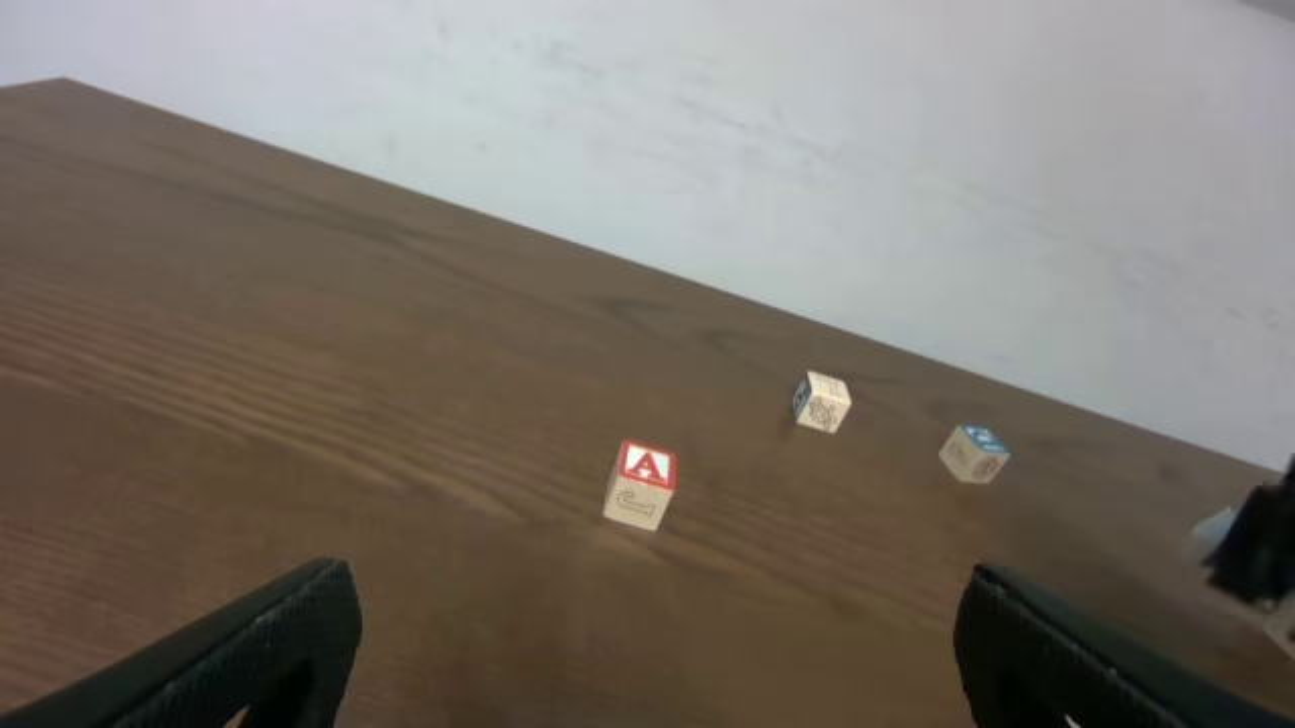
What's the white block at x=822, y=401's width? 3.6 cm
